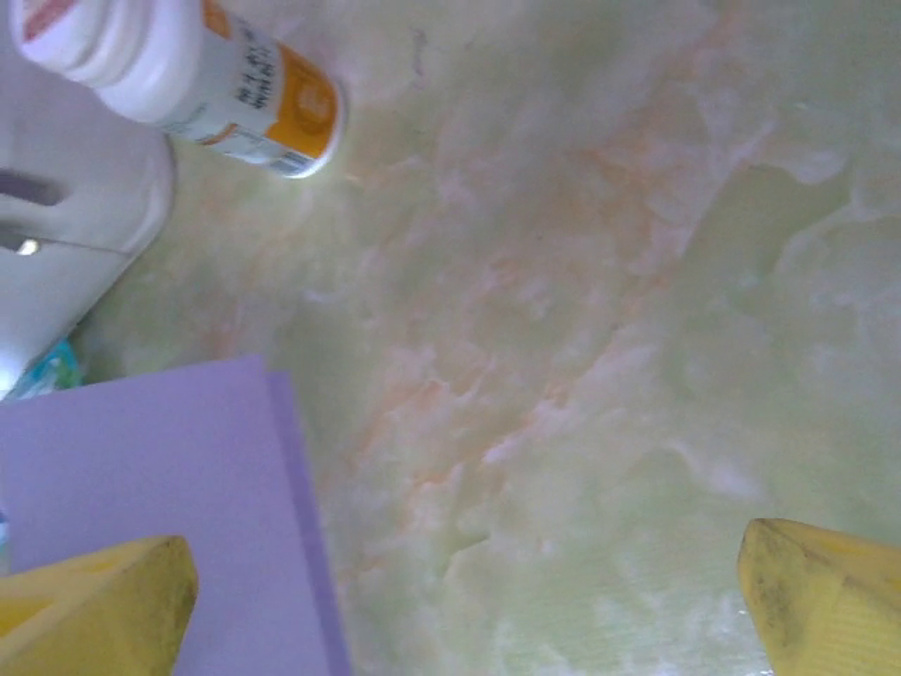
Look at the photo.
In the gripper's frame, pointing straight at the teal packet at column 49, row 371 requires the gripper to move down.
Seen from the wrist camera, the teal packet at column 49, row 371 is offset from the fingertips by 25 cm to the left.
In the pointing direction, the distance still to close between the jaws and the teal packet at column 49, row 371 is 22 cm.
